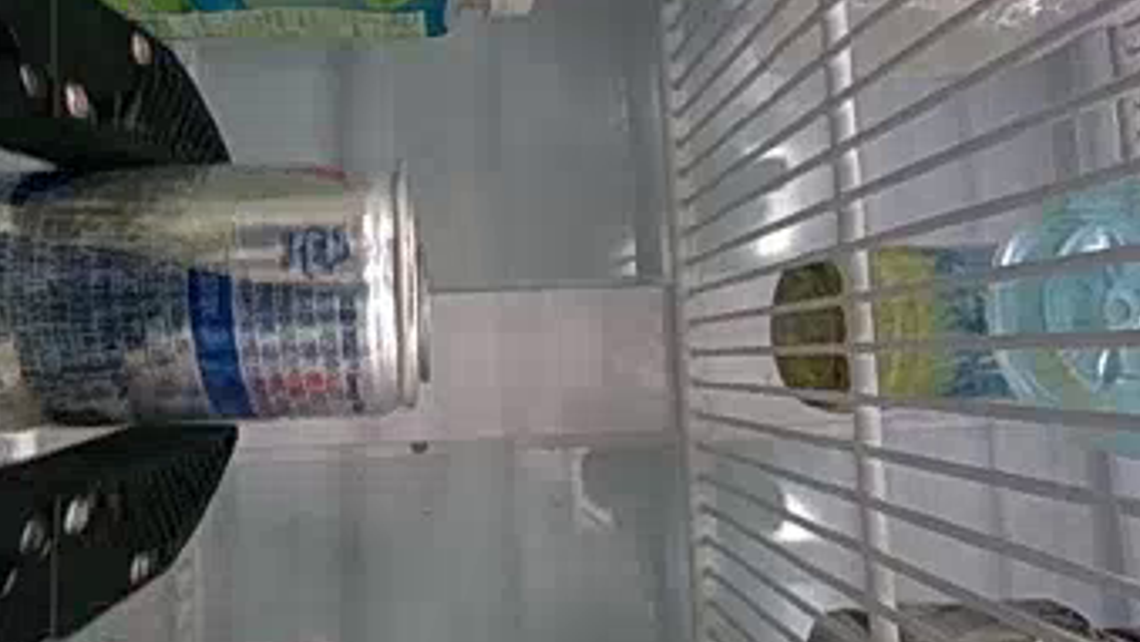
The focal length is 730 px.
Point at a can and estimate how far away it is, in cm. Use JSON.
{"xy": [193, 294], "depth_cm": 13.0}
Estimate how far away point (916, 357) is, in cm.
25.2
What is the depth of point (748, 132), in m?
0.41
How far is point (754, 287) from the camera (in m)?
0.39
